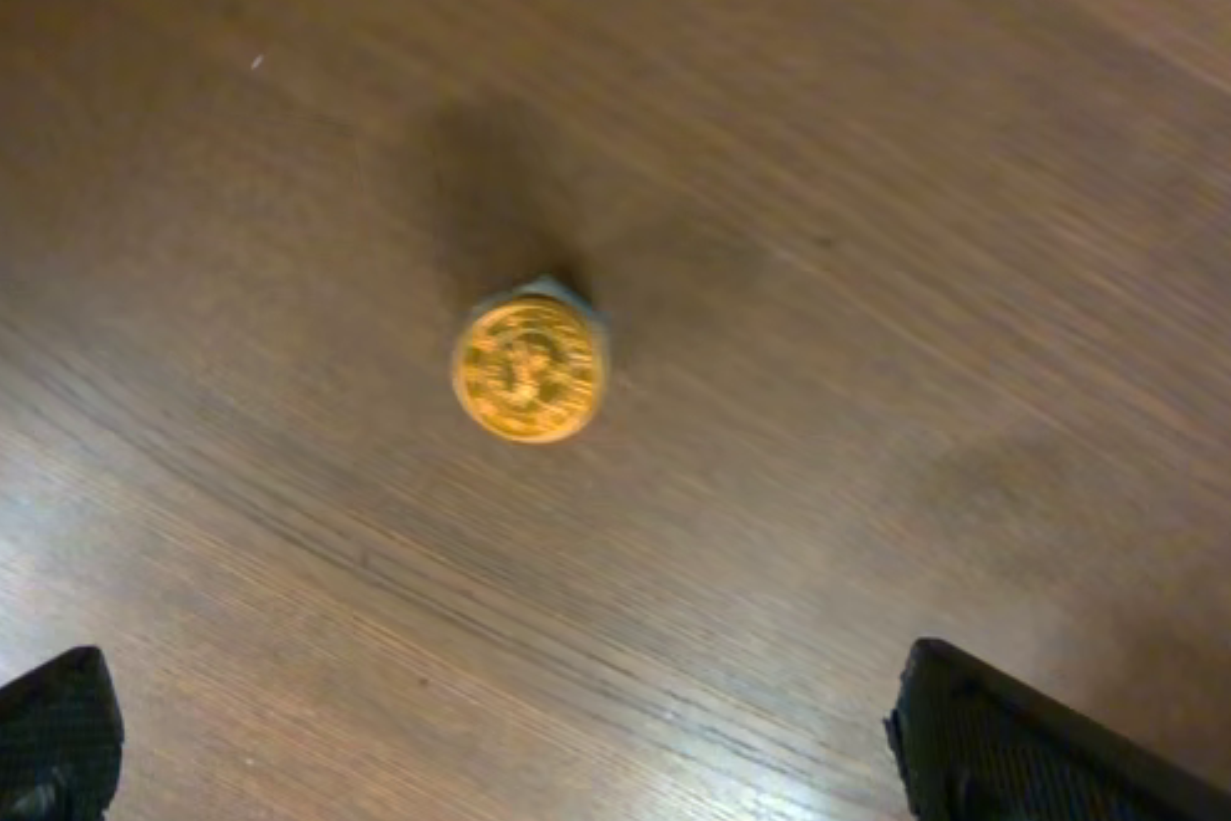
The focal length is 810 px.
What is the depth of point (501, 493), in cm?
28.3
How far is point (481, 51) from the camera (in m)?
0.251
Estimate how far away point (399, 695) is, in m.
0.303
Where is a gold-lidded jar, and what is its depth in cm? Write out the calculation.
Pixel: (530, 361)
Edges: (530, 284), (530, 441)
Span in pixels = 441 - 284 = 157 px
Actual span: about 4.4 cm
Distance = focal length * actual span / span in pixels = 810 * 4.4 / 157 = 22.7 cm
